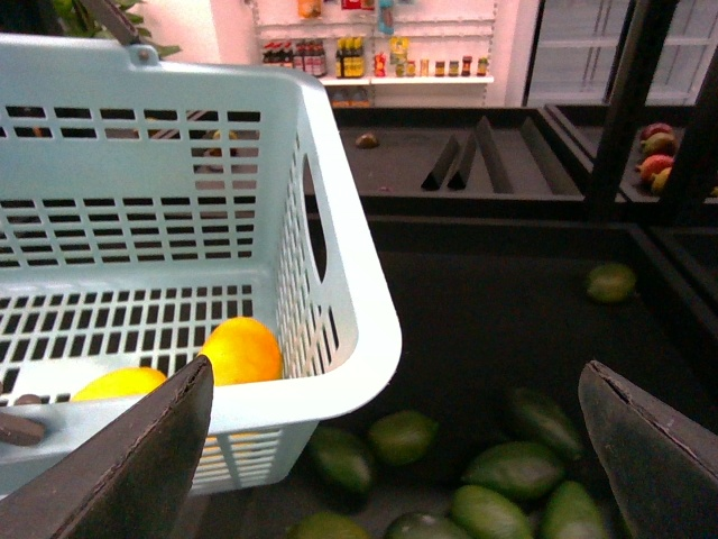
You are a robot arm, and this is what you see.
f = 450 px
Q1. Right or left: which way to slide the gripper toward the basket at [348, 259]?
A1. left

Q2. Distance the end effector must still advance to come level with the basket at [348, 259]? A rough figure will do.
A2. 108 mm

